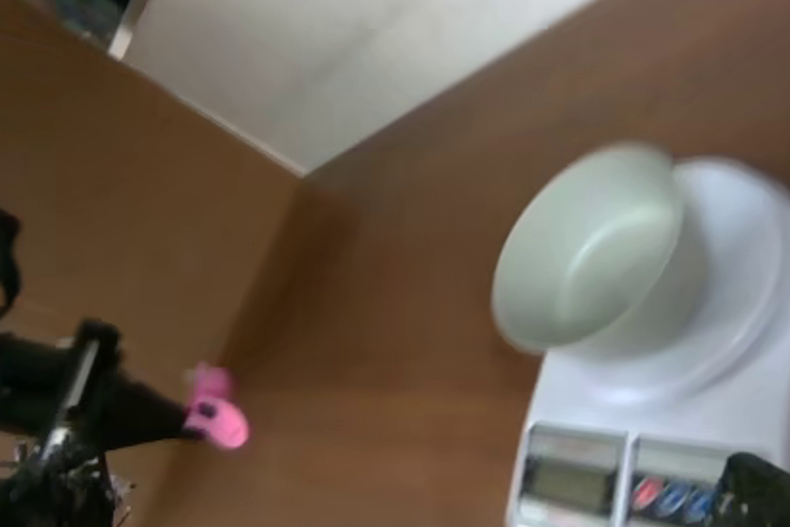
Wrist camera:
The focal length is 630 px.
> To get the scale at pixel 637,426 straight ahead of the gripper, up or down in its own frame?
down
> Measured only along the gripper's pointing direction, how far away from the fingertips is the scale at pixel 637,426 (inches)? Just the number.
7.1
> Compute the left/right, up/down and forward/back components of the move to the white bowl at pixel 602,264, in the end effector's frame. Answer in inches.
right: 4.2; down: 3.5; forward: 10.2
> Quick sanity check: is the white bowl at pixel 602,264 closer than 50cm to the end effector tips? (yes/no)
yes
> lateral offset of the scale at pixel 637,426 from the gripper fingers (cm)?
right: 10.9
